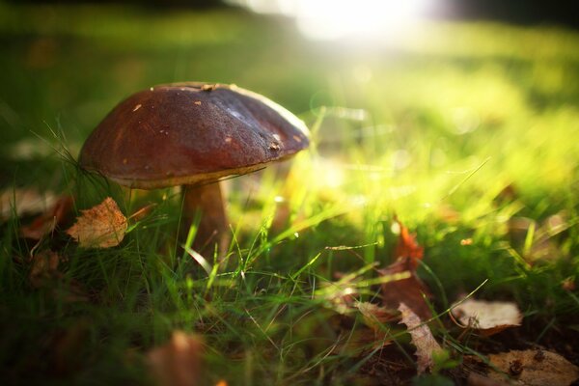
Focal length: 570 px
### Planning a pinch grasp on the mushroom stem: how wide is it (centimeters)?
2.3 centimeters

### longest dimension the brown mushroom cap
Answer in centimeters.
10.3 centimeters

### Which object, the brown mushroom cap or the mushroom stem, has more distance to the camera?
the mushroom stem

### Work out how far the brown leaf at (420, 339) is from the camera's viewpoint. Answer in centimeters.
26.1 centimeters

